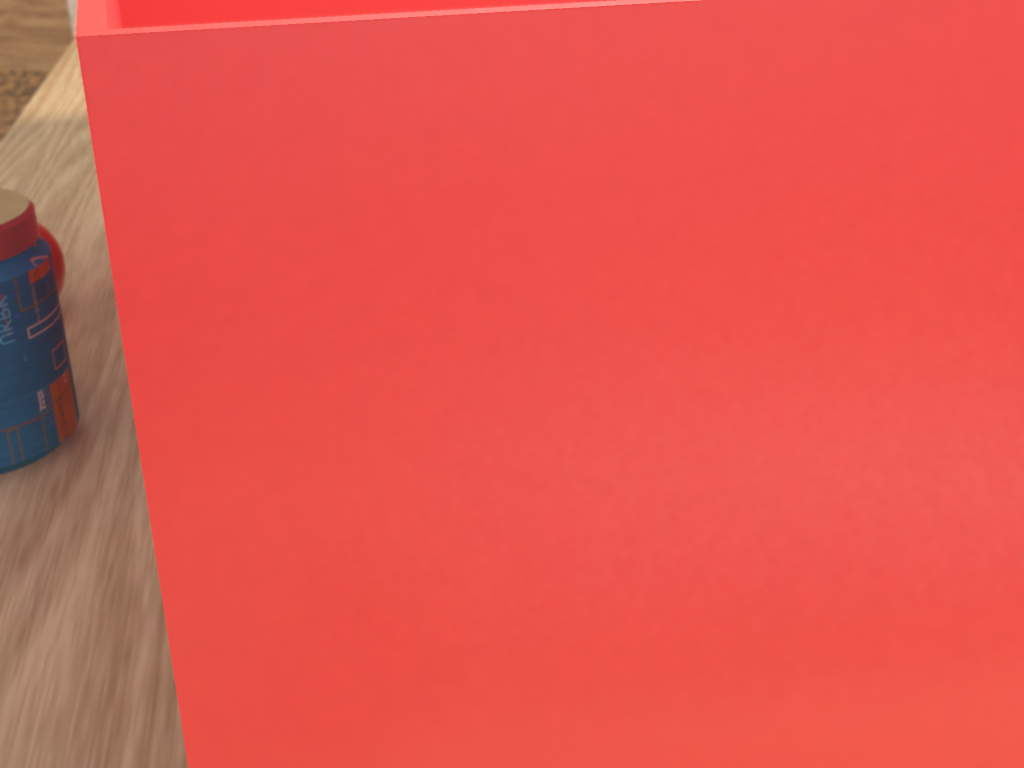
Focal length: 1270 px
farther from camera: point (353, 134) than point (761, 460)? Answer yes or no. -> No.
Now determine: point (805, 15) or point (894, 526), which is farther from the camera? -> point (894, 526)
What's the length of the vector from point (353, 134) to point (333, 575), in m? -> 0.089
